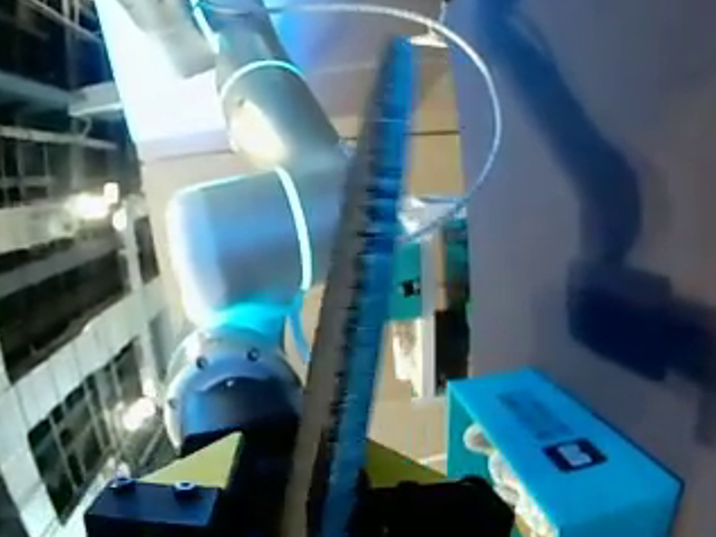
Work out how far the spot at (62, 339) is from the camera's viewpoint. In feet, please. No need to be exact. Answer in a sentence.
Answer:
It's about 17 ft away.
Compared with the spot at (64, 515), is the spot at (529, 244) closer to the camera? (Y/N)
Answer:
Y.
Please report the distance between the lens and the spot at (32, 522). In feet, please. No need to be exact. Tell me briefly.
Answer:
13 ft or so.
Let me check the distance from the spot at (552, 32) to the spot at (64, 515). In feet, please. No need to be exact. Answer in a sentence.
Answer:
It's about 21 ft.
So how far away from us is the spot at (193, 170) in this picture in feet? No need to be exact. Tell me briefly.
Answer:
7 ft, roughly.
Which of these two is further from the camera: the spot at (552, 32), the spot at (554, 483)? Answer in a sentence.
Answer:
The more distant is the spot at (552, 32).
What distance is there between the spot at (193, 170) and the spot at (529, 244) in feet? No need to be exact. Answer in a sentence.
Answer:
It's about 6 ft.
dist the spot at (62, 339) to the spot at (32, 522) in feet? No need to be exact. Tell me briefly.
Answer:
Around 8 ft, point to point.
